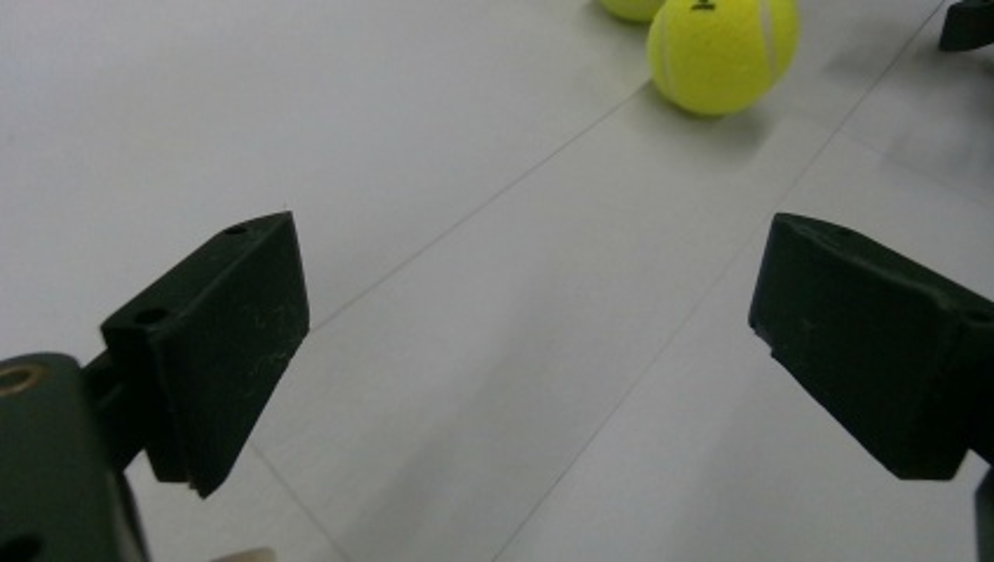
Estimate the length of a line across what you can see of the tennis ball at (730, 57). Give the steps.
Physical size ≈ 6.3 cm
Edges: (648, 57), (791, 57)
Size in pixels = 791 − 648 = 143 px
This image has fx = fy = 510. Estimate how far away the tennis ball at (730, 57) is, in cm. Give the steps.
Depth = focal length × physical size / size in pixels = 510 × 6.3 / 143 = 22.5 cm
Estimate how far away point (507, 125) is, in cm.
24.5
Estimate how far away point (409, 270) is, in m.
0.19
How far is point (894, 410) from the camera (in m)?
0.07
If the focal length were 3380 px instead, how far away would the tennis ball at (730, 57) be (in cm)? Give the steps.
Depth = focal length × physical size / size in pixels = 3380 × 6.3 / 143 = 148.9 cm
